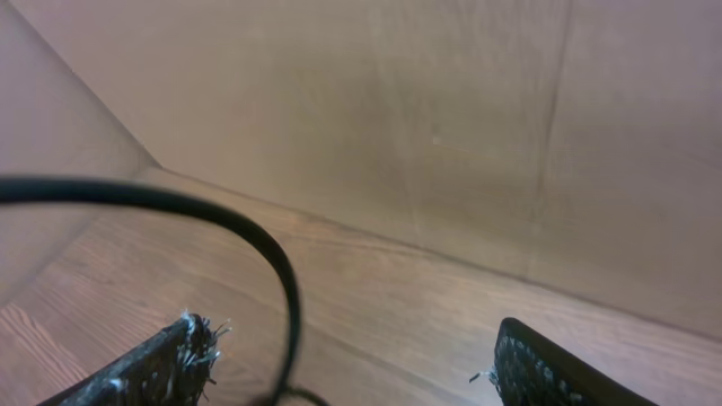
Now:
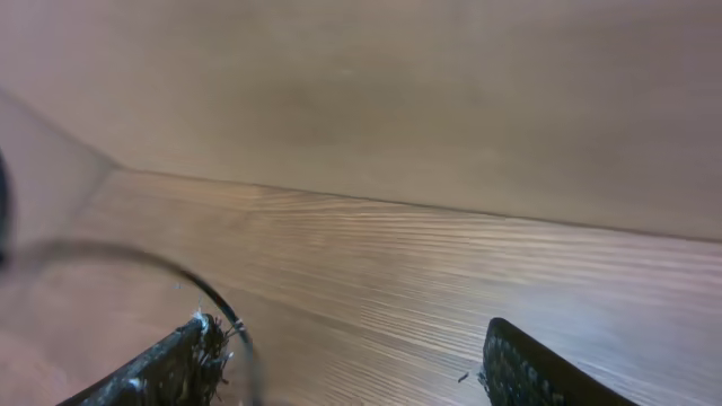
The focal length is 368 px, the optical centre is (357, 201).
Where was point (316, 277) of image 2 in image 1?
[346, 307]
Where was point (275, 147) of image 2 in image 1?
[334, 183]
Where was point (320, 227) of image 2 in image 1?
[355, 261]
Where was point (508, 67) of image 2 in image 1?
[574, 168]
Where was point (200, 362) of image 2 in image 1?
on the gripper
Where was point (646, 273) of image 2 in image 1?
[651, 357]
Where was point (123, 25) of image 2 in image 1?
[245, 60]
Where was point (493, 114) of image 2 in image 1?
[549, 199]
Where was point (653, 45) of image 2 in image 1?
[694, 179]
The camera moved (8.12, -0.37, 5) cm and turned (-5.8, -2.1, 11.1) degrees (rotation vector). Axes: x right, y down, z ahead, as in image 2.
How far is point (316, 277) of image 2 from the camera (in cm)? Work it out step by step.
In image 1: (346, 307)
Lens distortion: small
Corrected for the turn = (346, 307) rotated by (5.8, 2.1, -11.1) degrees = (376, 267)
Disparity in x = 376 - 316 = 60 px
Pixels from centre = 376 - 357 = 19 px
Depth = (focal length · move right - pixels from centre · move ahead) / disparity = (368 · 8.12 - 19 · 5) / 60 = (2988.16 - 95) / 60 = 2893.16 / 60 = 48.2 cm
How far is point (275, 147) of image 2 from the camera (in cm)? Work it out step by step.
In image 1: (334, 183)
Lens distortion: small
Corrected for the turn = (334, 183) rotated by (5.8, 2.1, -11.1) degrees = (341, 149)
Disparity in x = 341 - 275 = 66 px
Pixels from centre = 341 - 357 = -16 px
Depth = (focal length · move right - pixels from centre · move ahead) / disparity = (368 · 8.12 - (-16) · 5) / 66 = (2988.16 - (-80)) / 66 = 3068.16 / 66 = 46.5 cm
